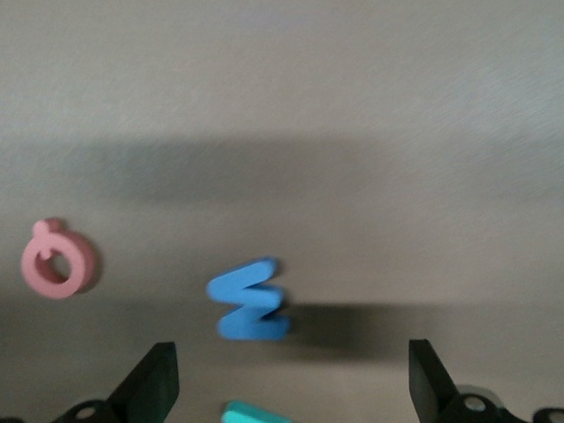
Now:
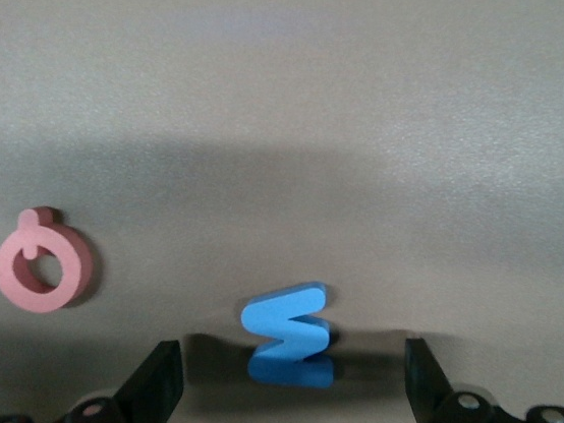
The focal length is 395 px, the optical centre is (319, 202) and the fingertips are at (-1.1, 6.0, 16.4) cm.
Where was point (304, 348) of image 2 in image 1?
[259, 310]
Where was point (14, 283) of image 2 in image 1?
[37, 277]
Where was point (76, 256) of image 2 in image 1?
[80, 254]
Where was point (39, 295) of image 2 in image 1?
[56, 285]
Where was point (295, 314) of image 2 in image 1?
[249, 283]
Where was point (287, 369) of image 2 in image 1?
[249, 327]
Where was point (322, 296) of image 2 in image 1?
[270, 267]
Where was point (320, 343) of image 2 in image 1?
[271, 305]
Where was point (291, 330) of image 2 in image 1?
[247, 296]
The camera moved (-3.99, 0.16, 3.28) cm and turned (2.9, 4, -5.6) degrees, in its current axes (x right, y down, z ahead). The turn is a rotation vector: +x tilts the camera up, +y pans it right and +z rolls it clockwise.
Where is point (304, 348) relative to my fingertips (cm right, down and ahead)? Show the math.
In image 1: (259, 310)
Lens distortion: small
Corrected for the turn = (259, 310) rotated by (-2.9, -4, 5.6) degrees = (218, 326)
Disparity in x = 218 - 304 = -86 px
Pixels from centre = 218 - 319 = -101 px
Depth = (focal length * move right - pixels from centre * move ahead) / disparity = (395 * (-3.99) - (-101) * 3.28) / (-86) = (-1576.05 - (-331.28)) / (-86) = -1244.77 / (-86) = 14.5 cm
Right of the camera = (x - centre x) * depth / focal length = (304 - 319) * 14.5 / 395 = -0.6 cm
Down from the camera = (y - centre y) * depth / focal length = (348 - 202) * 14.5 / 395 = 5.4 cm
From the fingertips = (right, down, depth) - fingertips = (-0.6, 5.4, 14.5) - (-1.1, 6.0, 16.4) = (0.5, -0.6, -1.9) cm
If I closed now, would that point be between the fingertips? yes
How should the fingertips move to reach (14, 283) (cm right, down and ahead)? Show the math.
In image 1: (37, 277)
Lens distortion: small
Corrected for the turn = (37, 277) rotated by (-2.9, -4, 5.6) degrees = (-17, 271)
Disparity in x = -17 - 14 = -31 px
Pixels from centre = -17 - 319 = -336 px
Depth = (focal length * move right - pixels from centre * move ahead) / disparity = (395 * (-3.99) - (-336) * 3.28) / (-31) = (-1576.05 - (-1102.08)) / (-31) = -473.97 / (-31) = 15.3 cm
Right of the camera = (x - centre x) * depth / focal length = (14 - 319) * 15.3 / 395 = -11.8 cm
Down from the camera = (y - centre y) * depth / focal length = (283 - 202) * 15.3 / 395 = 3.1 cm
From the fingertips = (right, down, depth) - fingertips = (-11.8, 3.1, 15.3) - (-1.1, 6.0, 16.4) = (-10.7, -2.9, -1.1) cm
If I closed now, would that point be between the fingertips? no
